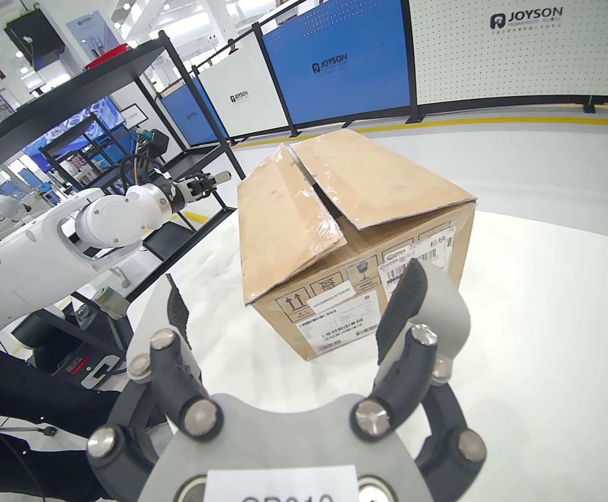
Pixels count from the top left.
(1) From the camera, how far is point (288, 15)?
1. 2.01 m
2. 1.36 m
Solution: 1.
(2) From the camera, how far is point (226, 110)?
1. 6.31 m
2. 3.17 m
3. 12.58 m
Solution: 2.
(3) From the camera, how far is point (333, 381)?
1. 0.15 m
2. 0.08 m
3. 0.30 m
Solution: 3.
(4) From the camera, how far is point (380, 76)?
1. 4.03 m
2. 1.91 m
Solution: 2.
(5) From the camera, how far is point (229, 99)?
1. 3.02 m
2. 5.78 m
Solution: 1.
